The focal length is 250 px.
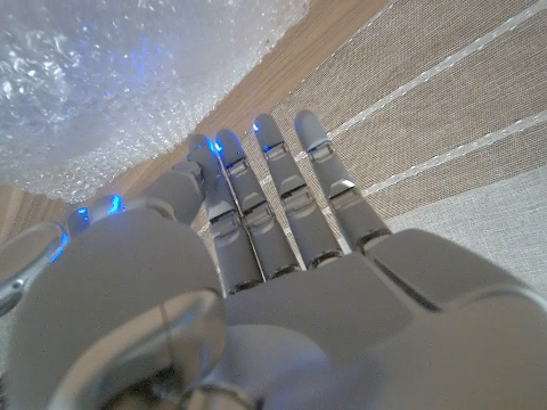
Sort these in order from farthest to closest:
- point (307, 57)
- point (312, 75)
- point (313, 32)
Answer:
1. point (312, 75)
2. point (307, 57)
3. point (313, 32)

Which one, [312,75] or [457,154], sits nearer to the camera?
[457,154]

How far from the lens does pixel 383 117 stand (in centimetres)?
39.8

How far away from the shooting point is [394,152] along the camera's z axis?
40.0 centimetres

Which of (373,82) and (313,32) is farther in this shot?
(373,82)

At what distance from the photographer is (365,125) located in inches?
16.25

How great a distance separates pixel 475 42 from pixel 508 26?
0.030 m

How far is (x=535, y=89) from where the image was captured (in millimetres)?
318

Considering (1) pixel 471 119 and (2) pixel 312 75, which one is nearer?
(1) pixel 471 119

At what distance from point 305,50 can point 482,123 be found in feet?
0.811

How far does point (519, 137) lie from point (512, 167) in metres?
0.035

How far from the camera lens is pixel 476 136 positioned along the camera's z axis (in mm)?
350

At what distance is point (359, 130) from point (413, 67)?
0.100 metres

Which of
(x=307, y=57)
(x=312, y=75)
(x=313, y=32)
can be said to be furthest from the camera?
(x=312, y=75)

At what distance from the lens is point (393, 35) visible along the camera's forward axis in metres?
0.373

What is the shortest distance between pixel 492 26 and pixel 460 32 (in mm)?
31

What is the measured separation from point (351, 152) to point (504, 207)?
0.210m

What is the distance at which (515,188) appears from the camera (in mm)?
342

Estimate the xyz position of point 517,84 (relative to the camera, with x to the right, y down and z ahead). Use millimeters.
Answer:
(292, -132, 324)

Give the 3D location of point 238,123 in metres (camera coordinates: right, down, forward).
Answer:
(-0.065, -0.137, 0.466)

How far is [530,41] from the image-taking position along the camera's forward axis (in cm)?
31.2

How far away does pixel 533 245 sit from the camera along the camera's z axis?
0.344 metres

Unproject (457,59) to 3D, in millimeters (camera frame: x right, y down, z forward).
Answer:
(237, -173, 346)
